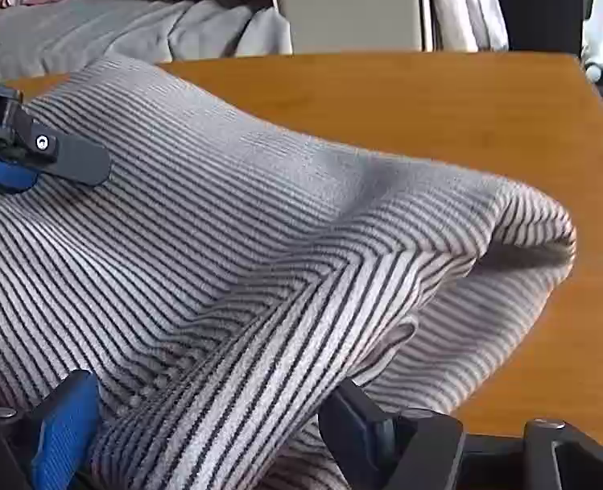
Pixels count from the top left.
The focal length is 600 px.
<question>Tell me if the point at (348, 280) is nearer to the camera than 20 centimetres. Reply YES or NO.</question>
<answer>YES.</answer>
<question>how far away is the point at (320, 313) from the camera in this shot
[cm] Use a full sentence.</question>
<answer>The camera is separated from the point at (320, 313) by 14 centimetres.</answer>
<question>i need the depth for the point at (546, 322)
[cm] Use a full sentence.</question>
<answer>In camera coordinates, the point at (546, 322) has a depth of 21 centimetres.</answer>
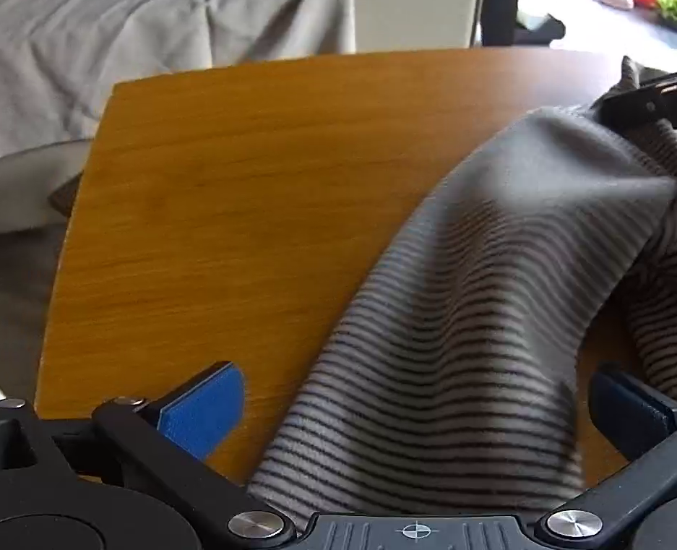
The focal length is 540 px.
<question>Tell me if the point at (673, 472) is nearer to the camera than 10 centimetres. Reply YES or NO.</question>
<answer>YES.</answer>
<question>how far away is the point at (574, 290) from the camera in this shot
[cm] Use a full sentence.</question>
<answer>The camera is separated from the point at (574, 290) by 15 centimetres.</answer>
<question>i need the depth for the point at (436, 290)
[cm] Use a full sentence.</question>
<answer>In camera coordinates, the point at (436, 290) has a depth of 17 centimetres.</answer>
